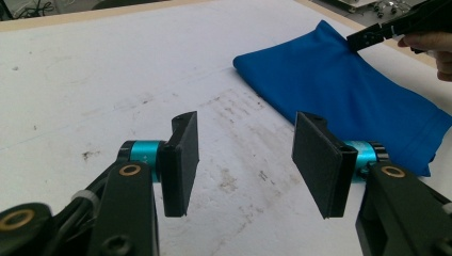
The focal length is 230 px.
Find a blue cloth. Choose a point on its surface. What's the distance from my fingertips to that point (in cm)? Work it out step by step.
Where the fingertips would meet: pixel (246, 132), depth ≈ 11.2 cm
Blue cloth: pixel (346, 96), depth ≈ 27.7 cm
Ahead = object depth - fingertip depth = 27.7 - 11.2 = 16.5 cm
Right of the fingertips ≈ 13.6 cm
Down from the fingertips ≈ -4.0 cm
Total distance = √(ahead² + right² + down²) = √(16.5² + 13.6² + (-4.0)²) = 21.8 cm
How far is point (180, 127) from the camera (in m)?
0.094
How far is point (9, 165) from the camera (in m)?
0.173
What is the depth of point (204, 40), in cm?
34.4
